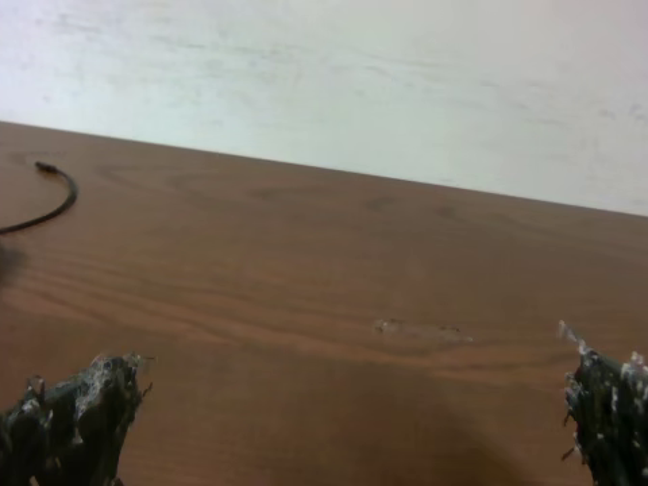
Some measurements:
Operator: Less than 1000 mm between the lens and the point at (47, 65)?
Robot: Yes.
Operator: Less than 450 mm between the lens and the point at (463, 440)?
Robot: Yes.
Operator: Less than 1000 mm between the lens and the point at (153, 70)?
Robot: Yes.
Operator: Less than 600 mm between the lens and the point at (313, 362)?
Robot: Yes.
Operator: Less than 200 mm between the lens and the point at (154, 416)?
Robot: No.
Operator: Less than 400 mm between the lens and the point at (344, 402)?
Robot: Yes.
